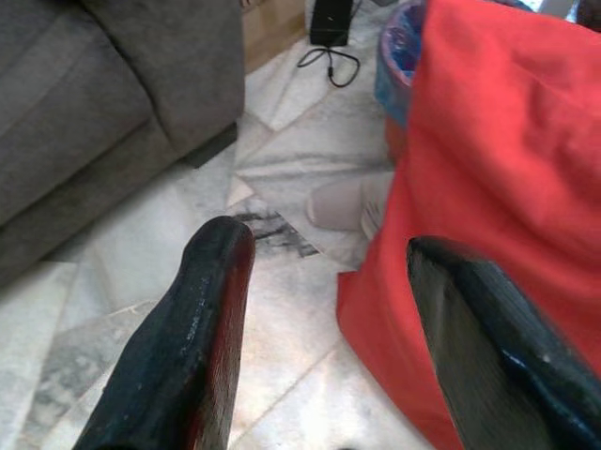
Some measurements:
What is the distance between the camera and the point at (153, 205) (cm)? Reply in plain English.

Looks like 81.7cm.

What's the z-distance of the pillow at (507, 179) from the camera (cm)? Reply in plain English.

It's 26.2cm away.

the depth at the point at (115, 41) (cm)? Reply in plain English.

51.9cm or so.

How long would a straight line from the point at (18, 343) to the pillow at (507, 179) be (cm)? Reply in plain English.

Around 86.0cm, point to point.

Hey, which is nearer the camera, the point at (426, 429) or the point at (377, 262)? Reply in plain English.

The point at (377, 262) is nearer the lens.

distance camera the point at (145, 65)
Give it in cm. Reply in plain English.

That's 56.6cm.

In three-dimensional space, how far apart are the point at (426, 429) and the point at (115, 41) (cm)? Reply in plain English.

About 70.5cm, straight-line.

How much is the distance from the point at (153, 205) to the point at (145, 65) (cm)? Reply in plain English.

approx 33.2cm

